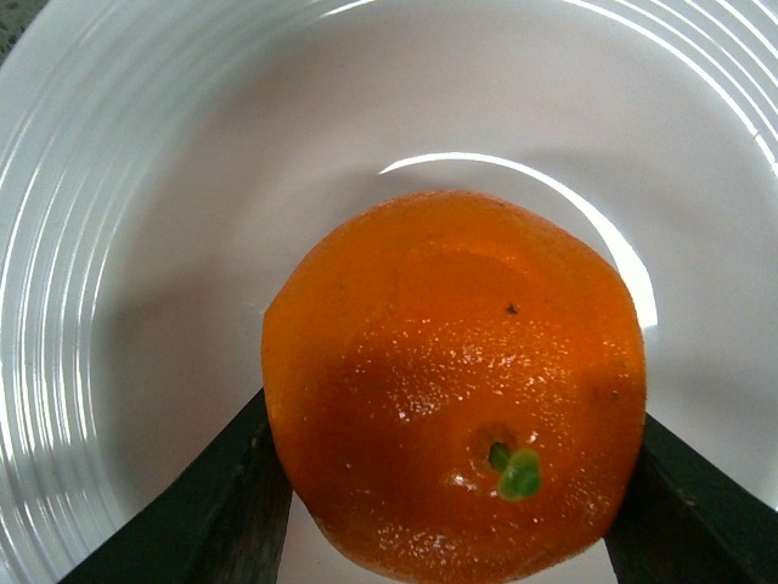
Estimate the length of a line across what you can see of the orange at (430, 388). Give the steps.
Real span ≈ 5.8 cm
Endpoints: (264, 388), (646, 388)
Span in pixels = 646 - 264 = 382 px
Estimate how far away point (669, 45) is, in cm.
10.7
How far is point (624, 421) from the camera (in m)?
0.071
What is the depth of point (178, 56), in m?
0.094
